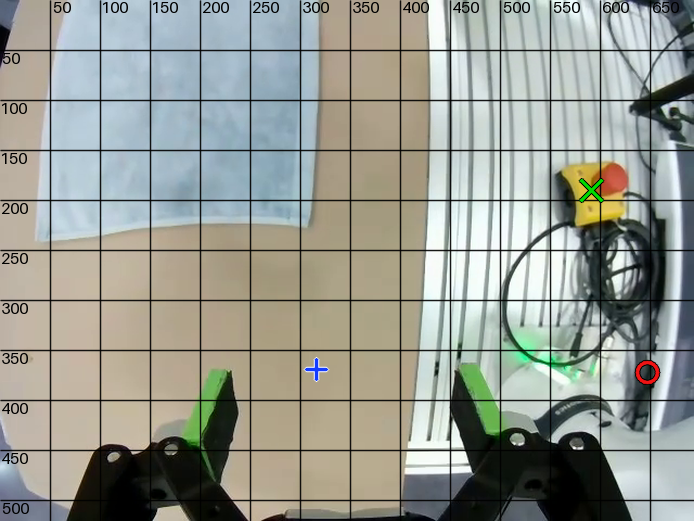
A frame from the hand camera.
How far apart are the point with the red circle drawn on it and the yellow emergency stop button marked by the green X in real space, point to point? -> A straight line from the point with the red circle drawn on it to the yellow emergency stop button marked by the green X would be 33.3cm long.
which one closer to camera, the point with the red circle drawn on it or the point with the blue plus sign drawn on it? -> Weighing the point with the red circle drawn on it against the point with the blue plus sign drawn on it for camera distance, the nearer is the point with the blue plus sign drawn on it.
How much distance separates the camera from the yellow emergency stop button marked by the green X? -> The yellow emergency stop button marked by the green X sits 43.1cm from the camera.
